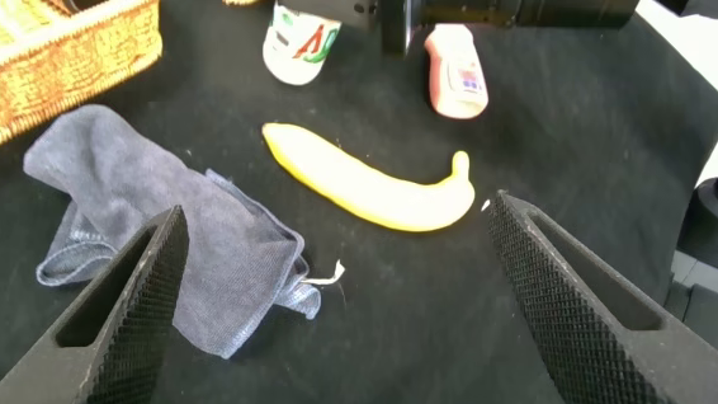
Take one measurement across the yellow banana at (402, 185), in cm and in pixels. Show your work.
True size: about 16.1 cm
Edges: (281, 167), (474, 197)
Size in the image = sqrt((474 - 281)^2 + (197 - 167)^2) = 195 px
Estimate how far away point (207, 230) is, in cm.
23.8
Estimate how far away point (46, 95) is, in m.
0.258
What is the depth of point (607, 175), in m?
0.440
